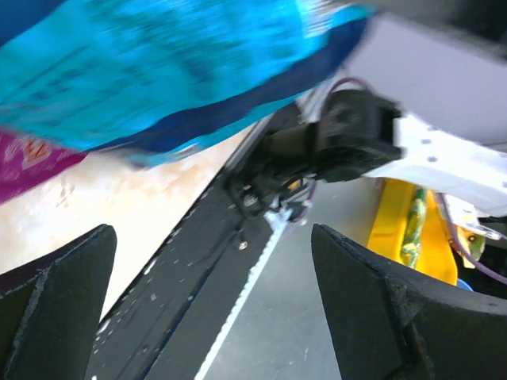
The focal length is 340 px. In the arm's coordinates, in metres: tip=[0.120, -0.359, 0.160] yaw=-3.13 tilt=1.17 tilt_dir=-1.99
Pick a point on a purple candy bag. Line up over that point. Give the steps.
Purple candy bag: pixel (9, 162)
Where the gripper would land: (66, 232)
Error right in the picture ≈ -0.055 m
Error up in the picture ≈ 0.040 m
Picture right, in the arm's axes = (cos(yaw), sin(yaw)) = (cos(-3.13), sin(-3.13)) = (-1.000, -0.012)
Picture up, in the arm's axes = (-sin(yaw), cos(yaw)) = (0.012, -1.000)
Move = error right * picture right + error up * picture up = -0.055 * (-1.000, -0.012) + 0.040 * (0.012, -1.000) = (0.055, -0.039) m
New position = tip + move = (0.120, -0.359) + (0.055, -0.039) = (0.175, -0.398) m
Distance to move = sqrt(0.055^2 + (-0.039)^2) = 0.067 m
Lined up before the move (within 0.02 m)? 0.067 >= 0.02, so no
